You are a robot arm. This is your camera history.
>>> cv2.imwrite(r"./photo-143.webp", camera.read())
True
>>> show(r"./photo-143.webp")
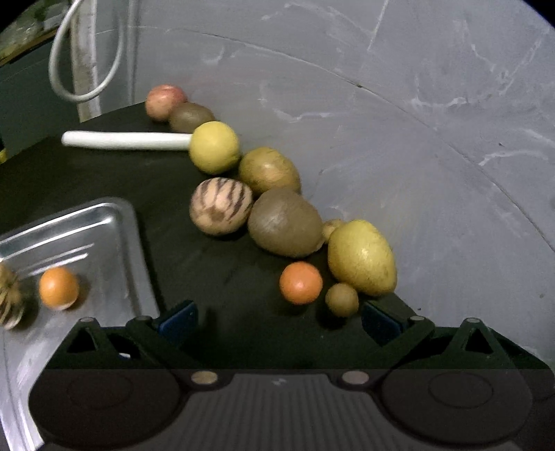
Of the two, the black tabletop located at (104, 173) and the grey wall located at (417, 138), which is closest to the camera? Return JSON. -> {"value": "grey wall"}
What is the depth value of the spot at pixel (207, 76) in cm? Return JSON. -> {"value_cm": 28.3}
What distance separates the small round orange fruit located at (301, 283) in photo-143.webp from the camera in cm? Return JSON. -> {"value_cm": 18.6}
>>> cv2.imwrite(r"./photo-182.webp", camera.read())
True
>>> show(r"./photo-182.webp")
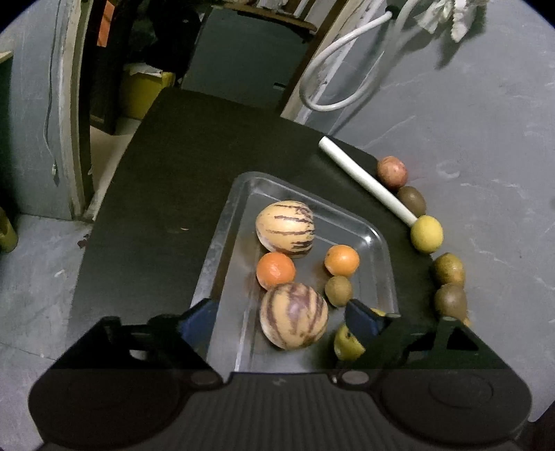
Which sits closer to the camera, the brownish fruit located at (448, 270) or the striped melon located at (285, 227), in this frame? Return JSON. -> {"value": "striped melon"}
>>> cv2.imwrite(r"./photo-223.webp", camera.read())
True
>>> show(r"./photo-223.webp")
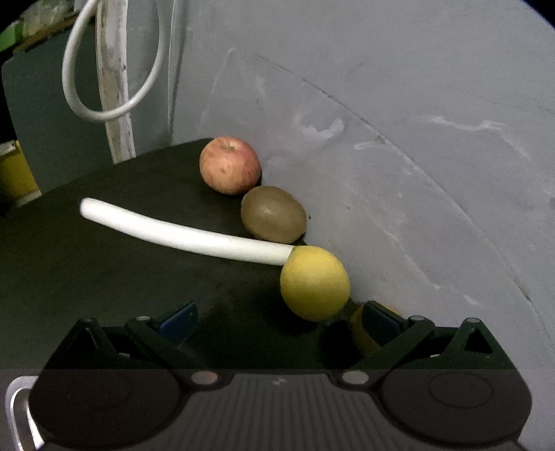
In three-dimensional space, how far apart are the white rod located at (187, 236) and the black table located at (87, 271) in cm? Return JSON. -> {"value_cm": 10.6}
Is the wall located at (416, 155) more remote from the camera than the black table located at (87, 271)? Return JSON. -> {"value": false}
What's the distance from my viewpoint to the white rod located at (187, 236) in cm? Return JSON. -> {"value_cm": 21.1}
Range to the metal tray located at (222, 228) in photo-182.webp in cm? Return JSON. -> {"value_cm": 21.7}
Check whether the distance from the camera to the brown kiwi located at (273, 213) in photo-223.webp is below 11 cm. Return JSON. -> {"value": false}
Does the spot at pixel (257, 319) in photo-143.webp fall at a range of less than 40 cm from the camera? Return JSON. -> {"value": true}
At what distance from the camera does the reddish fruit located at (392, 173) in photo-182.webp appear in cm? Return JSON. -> {"value_cm": 44.0}
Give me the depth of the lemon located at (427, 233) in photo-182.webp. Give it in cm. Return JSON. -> {"value_cm": 35.1}
